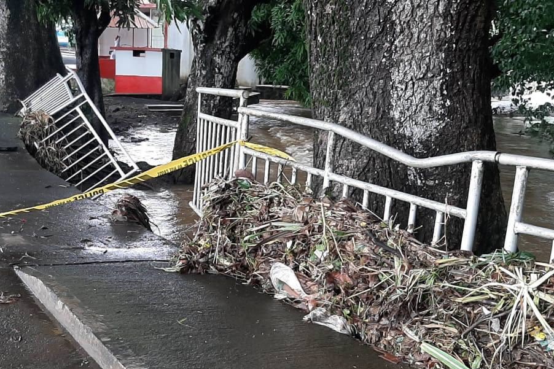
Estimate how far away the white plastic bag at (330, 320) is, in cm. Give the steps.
Edges: (303, 316), (351, 333)
True size ≈ 30.8 cm
Apparent size = √((351 - 303)² + (333 - 316)²) = 51 px
Focal length ≈ 710 px
Depth = focal length · true size / apparent size = 710 · 30.8 / 51 = 428.8 cm
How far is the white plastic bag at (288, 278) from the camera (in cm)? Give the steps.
Edges: (277, 262), (298, 299)
True size ≈ 28.1 cm
Apparent size = √((298 - 277)² + (299 - 262)²) = 43 px
Depth = focal length · true size / apparent size = 710 · 28.1 / 43 = 464.0 cm
